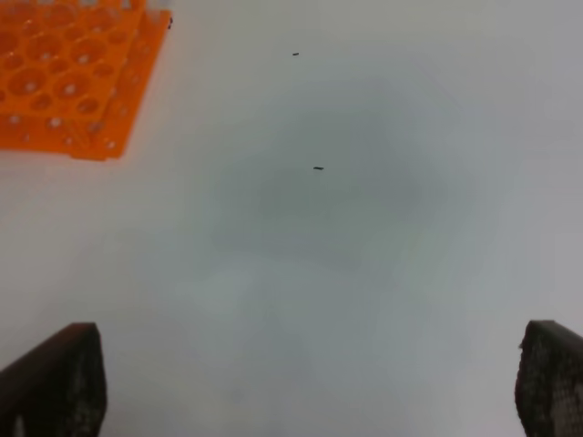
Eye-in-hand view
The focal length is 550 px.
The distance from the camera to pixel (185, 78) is 0.486 m.
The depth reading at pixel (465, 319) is 0.374 m.
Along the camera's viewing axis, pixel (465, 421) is 0.342 m out.
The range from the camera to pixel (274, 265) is 0.397 m.
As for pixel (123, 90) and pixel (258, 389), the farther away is pixel (123, 90).
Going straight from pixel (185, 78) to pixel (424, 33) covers 0.217 m.
